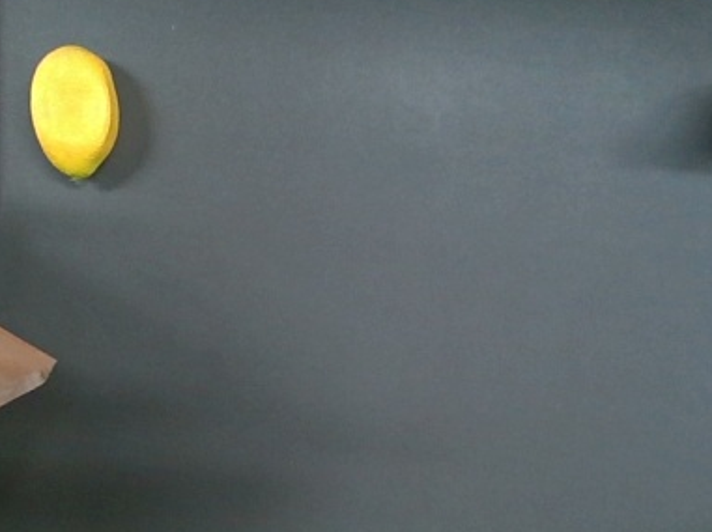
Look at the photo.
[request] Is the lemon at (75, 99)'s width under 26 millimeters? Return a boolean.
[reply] false
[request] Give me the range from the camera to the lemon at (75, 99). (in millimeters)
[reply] Depth: 473 millimeters.
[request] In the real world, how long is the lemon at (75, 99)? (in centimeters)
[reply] It comes to about 8.6 centimeters.
